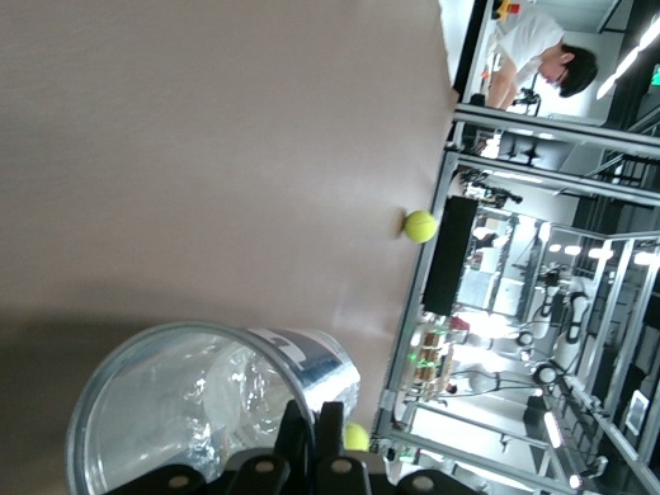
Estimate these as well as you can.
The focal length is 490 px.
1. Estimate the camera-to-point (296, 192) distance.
Somewhere near 16.1 inches.
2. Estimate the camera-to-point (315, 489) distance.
Somewhere near 4.4 inches.
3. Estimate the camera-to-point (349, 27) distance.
Somewhere near 17.1 inches.
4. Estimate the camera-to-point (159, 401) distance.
Somewhere near 7.3 inches.
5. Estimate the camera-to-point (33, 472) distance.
Somewhere near 7.9 inches.
